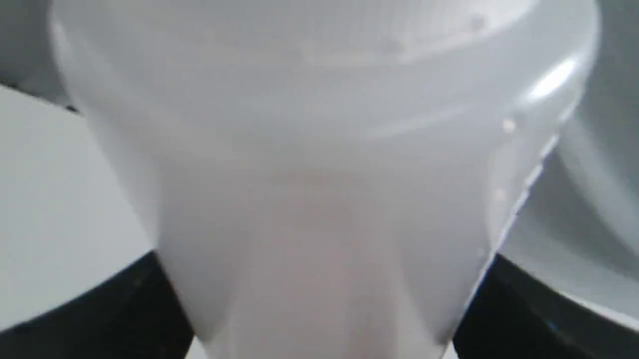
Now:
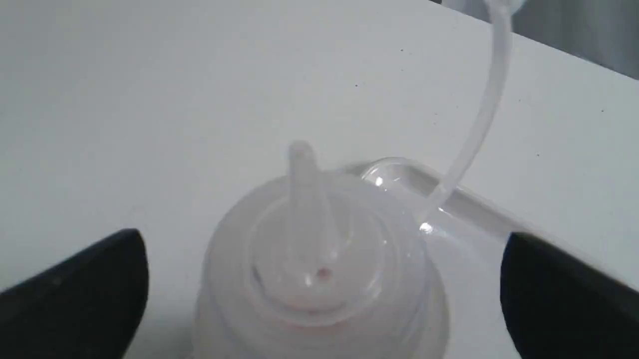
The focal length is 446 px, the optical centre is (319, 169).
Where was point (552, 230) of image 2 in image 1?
out of view
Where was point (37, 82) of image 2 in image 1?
out of view
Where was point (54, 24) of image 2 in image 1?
out of view
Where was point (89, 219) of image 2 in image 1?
out of view
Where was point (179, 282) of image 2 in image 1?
out of view
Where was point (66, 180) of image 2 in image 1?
out of view
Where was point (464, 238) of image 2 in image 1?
out of view
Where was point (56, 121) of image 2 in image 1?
out of view
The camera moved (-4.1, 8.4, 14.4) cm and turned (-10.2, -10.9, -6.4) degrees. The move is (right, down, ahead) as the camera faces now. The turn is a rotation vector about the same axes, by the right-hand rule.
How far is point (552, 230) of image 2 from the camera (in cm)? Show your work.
In image 1: out of view, so can't triangulate
Depth: about 30.9 cm
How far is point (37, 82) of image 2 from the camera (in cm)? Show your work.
In image 1: out of view, so can't triangulate
Depth: about 38.6 cm
